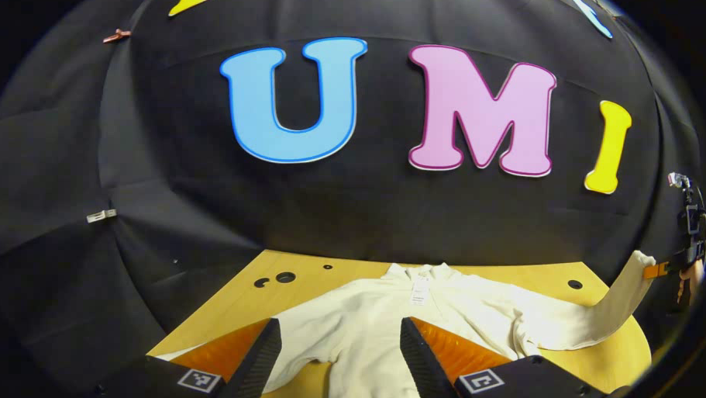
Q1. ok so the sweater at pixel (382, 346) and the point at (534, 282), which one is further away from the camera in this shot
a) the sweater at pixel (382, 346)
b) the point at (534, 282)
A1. b

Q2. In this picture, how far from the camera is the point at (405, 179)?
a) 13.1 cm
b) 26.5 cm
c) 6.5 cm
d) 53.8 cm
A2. d

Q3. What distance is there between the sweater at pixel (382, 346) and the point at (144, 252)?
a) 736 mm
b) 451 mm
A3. a

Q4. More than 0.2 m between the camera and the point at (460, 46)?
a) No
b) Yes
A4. b

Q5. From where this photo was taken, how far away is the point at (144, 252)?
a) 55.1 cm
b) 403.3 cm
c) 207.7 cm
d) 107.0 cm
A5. a

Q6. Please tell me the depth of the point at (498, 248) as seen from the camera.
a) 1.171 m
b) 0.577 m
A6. b

